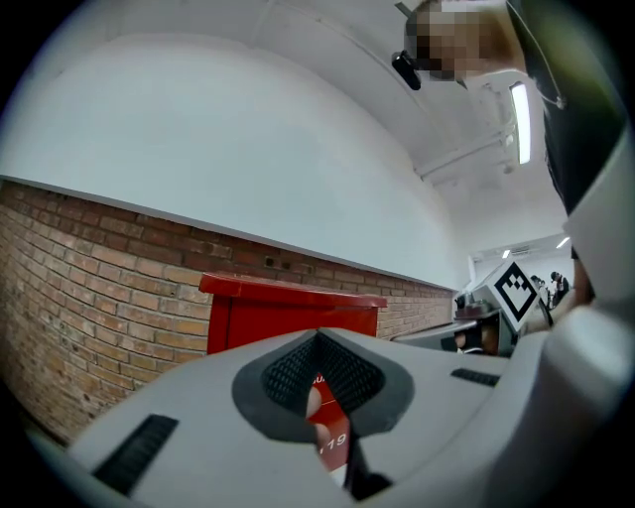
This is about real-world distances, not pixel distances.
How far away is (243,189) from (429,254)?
1626mm

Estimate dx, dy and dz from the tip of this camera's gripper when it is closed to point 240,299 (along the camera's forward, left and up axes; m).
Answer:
(0.074, 0.112, -0.008)

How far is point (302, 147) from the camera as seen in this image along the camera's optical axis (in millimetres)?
637

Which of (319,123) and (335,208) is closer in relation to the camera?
(335,208)

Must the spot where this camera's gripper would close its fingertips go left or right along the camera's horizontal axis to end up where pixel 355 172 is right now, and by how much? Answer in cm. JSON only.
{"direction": "right", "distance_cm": 22.0}

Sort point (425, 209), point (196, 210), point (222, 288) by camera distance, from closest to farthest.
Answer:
point (222, 288) < point (196, 210) < point (425, 209)

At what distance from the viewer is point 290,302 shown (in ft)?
0.694

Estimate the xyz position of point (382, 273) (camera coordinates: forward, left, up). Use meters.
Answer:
(0.865, -0.392, -0.121)

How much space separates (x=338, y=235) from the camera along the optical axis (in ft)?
2.167

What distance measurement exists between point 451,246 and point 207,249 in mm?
3212

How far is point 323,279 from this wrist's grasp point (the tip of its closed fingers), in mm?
639

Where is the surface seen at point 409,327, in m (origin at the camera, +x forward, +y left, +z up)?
(1.175, -0.842, -0.690)

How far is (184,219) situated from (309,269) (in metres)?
0.534

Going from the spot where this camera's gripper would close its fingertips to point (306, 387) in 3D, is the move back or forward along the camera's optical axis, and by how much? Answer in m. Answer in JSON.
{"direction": "back", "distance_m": 0.027}

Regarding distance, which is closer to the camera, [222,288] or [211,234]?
[222,288]

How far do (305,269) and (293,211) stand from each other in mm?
275

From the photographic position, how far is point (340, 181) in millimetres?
739

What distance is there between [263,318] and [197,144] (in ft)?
2.095

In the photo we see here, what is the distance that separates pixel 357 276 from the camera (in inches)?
34.50

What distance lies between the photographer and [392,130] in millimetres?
1438

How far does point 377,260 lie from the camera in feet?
2.604

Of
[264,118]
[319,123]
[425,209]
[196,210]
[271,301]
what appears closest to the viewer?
[271,301]

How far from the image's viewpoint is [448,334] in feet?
0.326

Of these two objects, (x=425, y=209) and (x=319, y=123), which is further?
(x=425, y=209)

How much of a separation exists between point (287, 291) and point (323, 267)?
0.549 meters

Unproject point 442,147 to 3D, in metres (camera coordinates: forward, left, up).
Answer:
(1.472, -1.739, 1.494)

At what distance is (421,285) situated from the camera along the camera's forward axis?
4.592ft
